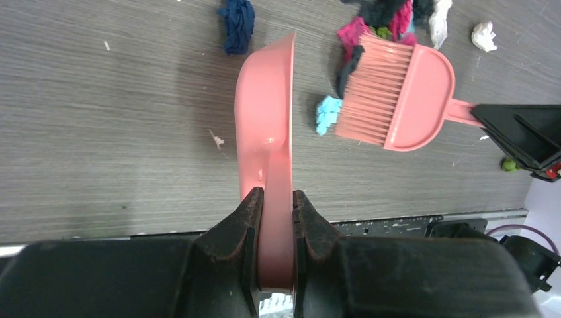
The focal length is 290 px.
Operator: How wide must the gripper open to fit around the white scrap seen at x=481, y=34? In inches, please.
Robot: Around 1.4 in across.
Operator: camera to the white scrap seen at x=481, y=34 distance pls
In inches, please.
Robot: Approximately 16.1 in.
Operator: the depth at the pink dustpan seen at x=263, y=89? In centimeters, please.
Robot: Close to 15.9 cm.
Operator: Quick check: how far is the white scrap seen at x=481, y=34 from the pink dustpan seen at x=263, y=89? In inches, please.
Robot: Around 16.5 in.
